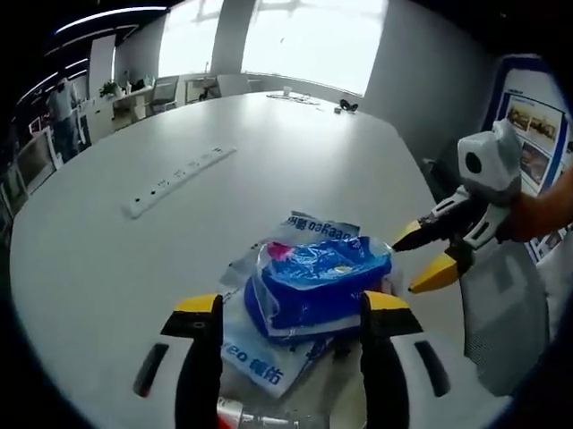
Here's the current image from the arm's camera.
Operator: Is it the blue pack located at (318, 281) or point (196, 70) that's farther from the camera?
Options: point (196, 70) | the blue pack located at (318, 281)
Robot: point (196, 70)
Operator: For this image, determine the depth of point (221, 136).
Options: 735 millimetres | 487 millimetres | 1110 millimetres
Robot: 487 millimetres
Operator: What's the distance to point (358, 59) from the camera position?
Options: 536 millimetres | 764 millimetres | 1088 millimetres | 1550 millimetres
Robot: 1550 millimetres
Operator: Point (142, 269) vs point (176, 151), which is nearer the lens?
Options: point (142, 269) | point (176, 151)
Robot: point (142, 269)
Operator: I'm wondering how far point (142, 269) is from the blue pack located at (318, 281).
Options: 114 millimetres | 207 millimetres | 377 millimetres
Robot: 207 millimetres
